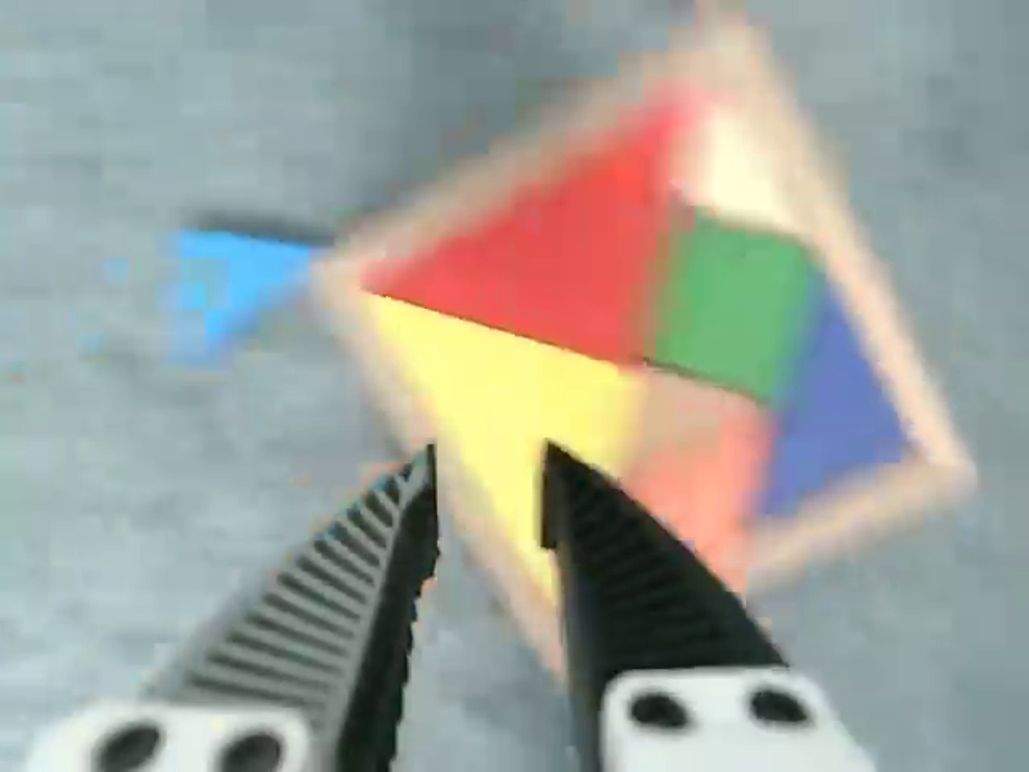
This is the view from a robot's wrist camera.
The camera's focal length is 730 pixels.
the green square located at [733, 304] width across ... 35 millimeters
